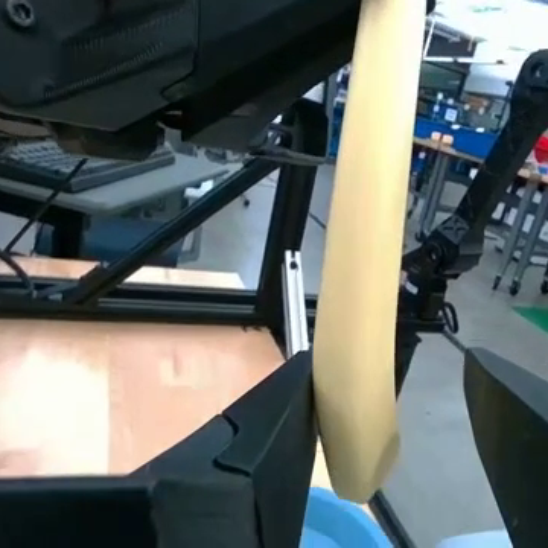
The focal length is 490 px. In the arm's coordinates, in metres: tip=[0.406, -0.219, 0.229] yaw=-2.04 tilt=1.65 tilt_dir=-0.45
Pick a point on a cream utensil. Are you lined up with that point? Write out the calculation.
Cream utensil: pixel (361, 274)
Where the gripper would land, going straight down: below the image
Error right in the image ≈ -0.013 m
Error up in the image ≈ -0.014 m (as if seen from straight overhead; perspective puts the point's pixel above the landing spot)
Image right, in the arm's axes = (cos(yaw), sin(yaw)) = (cos(-2.04), sin(-2.04)) = (-0.452, -0.892)
Image up, in the arm's axes = (-sin(yaw), cos(yaw)) = (0.892, -0.452)
Move = error right * image right + error up * image up = -0.013 * (-0.452, -0.892) + (-0.014) * (0.892, -0.452) = (-0.007, 0.018) m
Target = tip + move = (0.406, -0.219) + (-0.007, 0.018) = (0.399, -0.201) m
Length of the move = sqrt((-0.007)^2 + 0.018^2) = 0.019 m
Lined up (within 0.02 m)? 0.019 < 0.02, so yes
